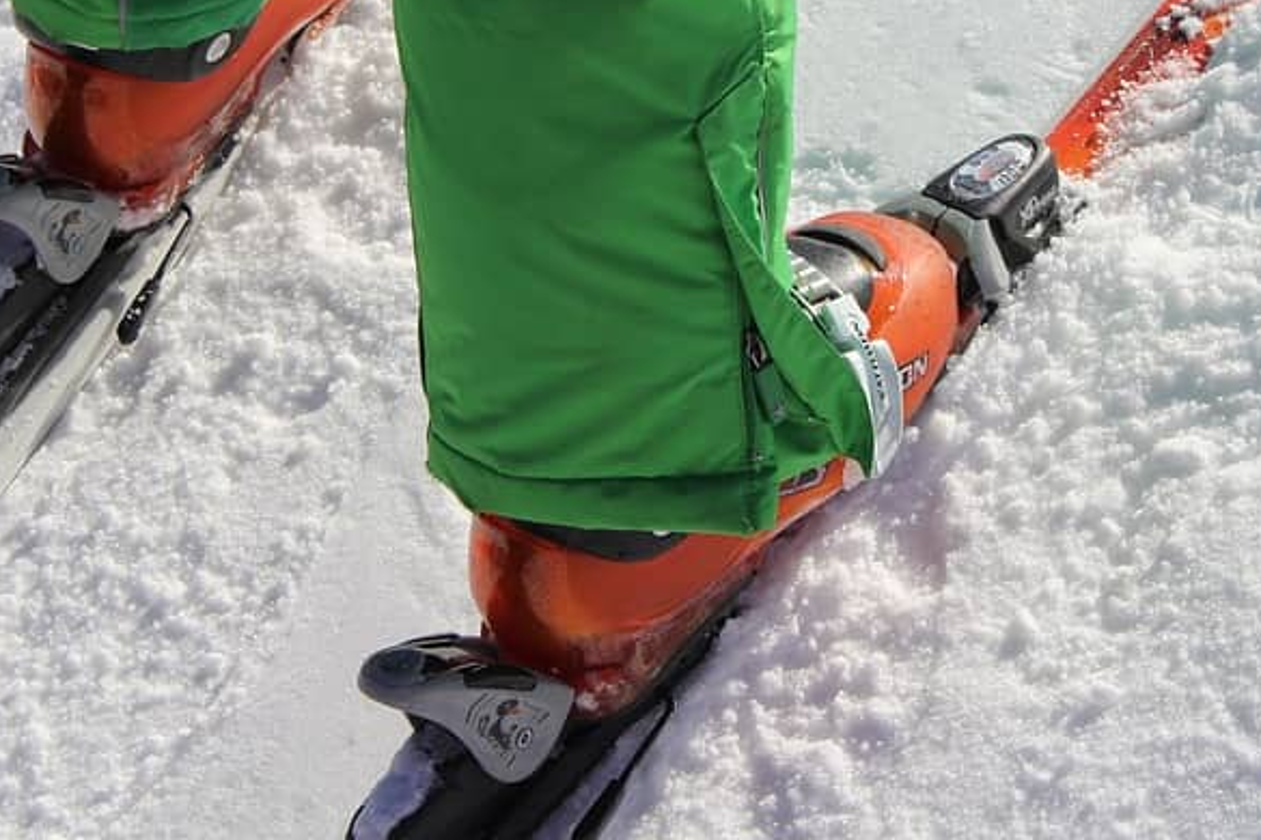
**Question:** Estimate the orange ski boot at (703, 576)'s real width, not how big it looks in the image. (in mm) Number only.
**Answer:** 96

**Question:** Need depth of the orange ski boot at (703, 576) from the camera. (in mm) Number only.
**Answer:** 1063

